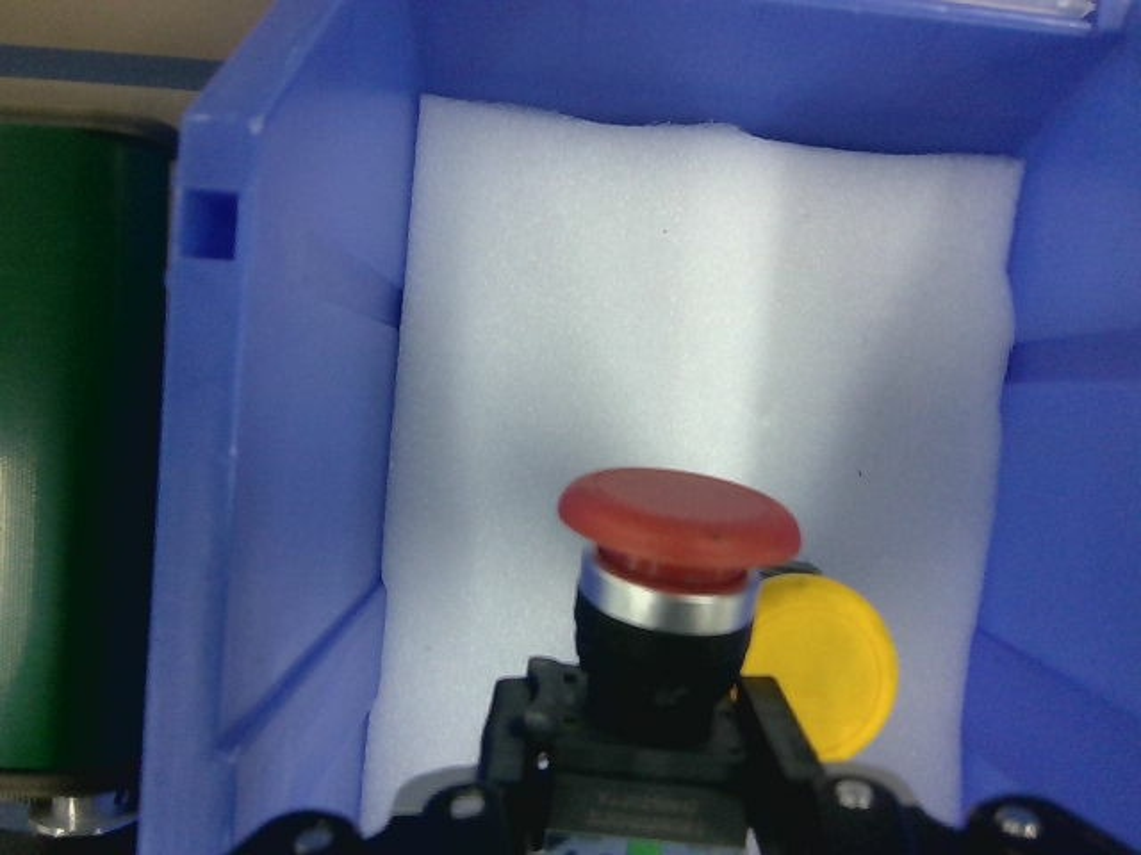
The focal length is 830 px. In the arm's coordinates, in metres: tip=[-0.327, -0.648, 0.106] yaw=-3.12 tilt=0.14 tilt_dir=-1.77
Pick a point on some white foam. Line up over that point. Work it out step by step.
White foam: pixel (719, 301)
Going straight down, the gripper lands at: (635, 725)
Gap right in the picture ≈ 0.033 m
Gap up in the picture ≈ 0.094 m
Picture right, in the arm's axes = (cos(yaw), sin(yaw)) = (cos(-3.12), sin(-3.12)) = (-1.000, -0.022)
Picture up, in the arm's axes = (-sin(yaw), cos(yaw)) = (0.022, -1.000)
Move = gap right · picture right + gap up · picture up = 0.033 · (-1.000, -0.022) + 0.094 · (0.022, -1.000) = (-0.031, -0.095) m
Target = tip + move = (-0.327, -0.648) + (-0.031, -0.095) = (-0.358, -0.743) m
Length of the move = √((-0.031)² + (-0.095)²) = 0.100 m
Lined up already (within 0.02 m)? 0.100 ≥ 0.02, so no
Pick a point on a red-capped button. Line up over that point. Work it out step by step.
Red-capped button: pixel (671, 529)
Going straight down, the gripper lands at: (635, 725)
Gap right in the picture ≈ 0.004 m
Gap up in the picture ≈ 0.040 m
Picture right, in the arm's axes = (cos(yaw), sin(yaw)) = (cos(-3.12), sin(-3.12)) = (-1.000, -0.022)
Picture up, in the arm's axes = (-sin(yaw), cos(yaw)) = (0.022, -1.000)
Move = gap right · picture right + gap up · picture up = 0.004 · (-1.000, -0.022) + 0.040 · (0.022, -1.000) = (-0.003, -0.040) m
Target = tip + move = (-0.327, -0.648) + (-0.003, -0.040) = (-0.330, -0.688) m
Length of the move = √((-0.003)² + (-0.040)²) = 0.040 m
Lined up already (within 0.02 m)? 0.040 ≥ 0.02, so no
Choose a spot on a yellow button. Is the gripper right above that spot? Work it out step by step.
Yellow button: pixel (822, 640)
Going straight down, the gripper lands at: (635, 725)
Gap right in the picture ≈ 0.036 m
Gap up in the picture ≈ 0.015 m
Picture right, in the arm's axes = (cos(yaw), sin(yaw)) = (cos(-3.12), sin(-3.12)) = (-1.000, -0.022)
Picture up, in the arm's axes = (-sin(yaw), cos(yaw)) = (0.022, -1.000)
Move = gap right · picture right + gap up · picture up = 0.036 · (-1.000, -0.022) + 0.015 · (0.022, -1.000) = (-0.036, -0.016) m
Target = tip + move = (-0.327, -0.648) + (-0.036, -0.016) = (-0.363, -0.664) m
Length of the move = √((-0.036)² + (-0.016)²) = 0.039 m
Lined up (within 0.02 m)? 0.039 ≥ 0.02, so no
